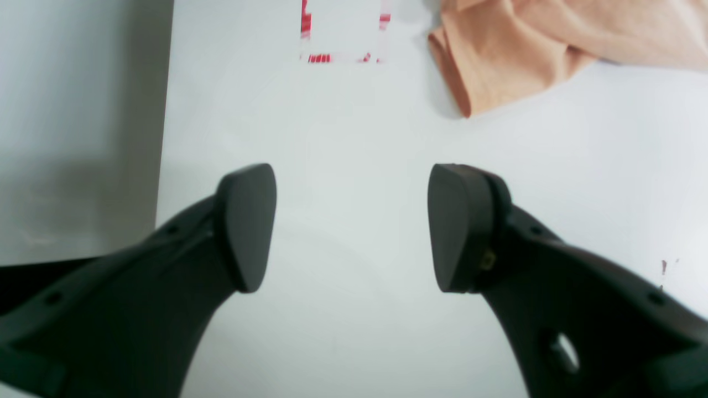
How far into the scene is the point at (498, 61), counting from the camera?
roughly 248 mm
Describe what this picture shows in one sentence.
Two black gripper fingers reach over a white table with red markings near the top and a tan-orange cloth at the upper right.
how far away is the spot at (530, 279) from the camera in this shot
roughly 72 mm
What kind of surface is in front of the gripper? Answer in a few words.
A plain white tabletop
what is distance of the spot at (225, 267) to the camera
roughly 85 mm
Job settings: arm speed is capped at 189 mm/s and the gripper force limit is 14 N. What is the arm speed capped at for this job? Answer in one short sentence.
The arm speed is capped at 189 mm/s.
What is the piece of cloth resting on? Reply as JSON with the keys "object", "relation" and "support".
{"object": "cloth", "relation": "on", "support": "white tabletop"}
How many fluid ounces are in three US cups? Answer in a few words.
24 US fluid ounces
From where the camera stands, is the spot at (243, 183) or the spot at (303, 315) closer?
the spot at (243, 183)
